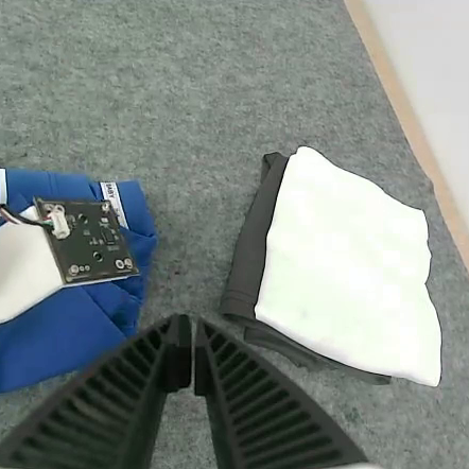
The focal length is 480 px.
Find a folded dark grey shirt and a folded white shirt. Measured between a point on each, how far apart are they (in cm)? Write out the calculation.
Folded dark grey shirt: at (245, 262), depth ≈ 36.7 cm
Folded white shirt: at (341, 262), depth ≈ 37.7 cm
Difference in the image plane ≈ 7.6 cm
Depth difference = 37.7 - 36.7 = 1.0 cm
Straight-line distance = √(difference in the image plane² + depth difference²) = √(7.6² + 1.0²) = 7.7 cm
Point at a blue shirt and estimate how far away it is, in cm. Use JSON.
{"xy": [76, 326], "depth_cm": 28.7}
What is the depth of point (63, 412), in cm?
9.0
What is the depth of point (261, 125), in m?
0.459
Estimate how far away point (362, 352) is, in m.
0.345
